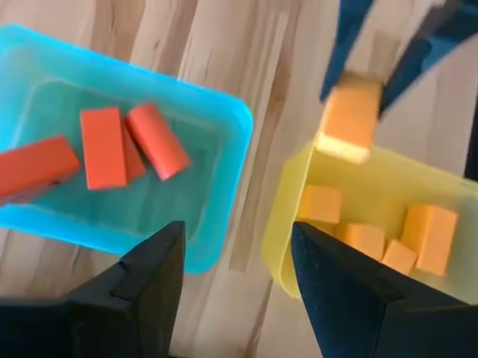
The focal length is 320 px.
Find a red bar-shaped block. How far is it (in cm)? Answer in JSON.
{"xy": [103, 133], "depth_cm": 24.9}
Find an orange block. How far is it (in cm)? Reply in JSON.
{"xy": [20, 172], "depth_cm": 22.1}
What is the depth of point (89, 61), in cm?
22.4
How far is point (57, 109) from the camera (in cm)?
27.3
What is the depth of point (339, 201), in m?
0.28
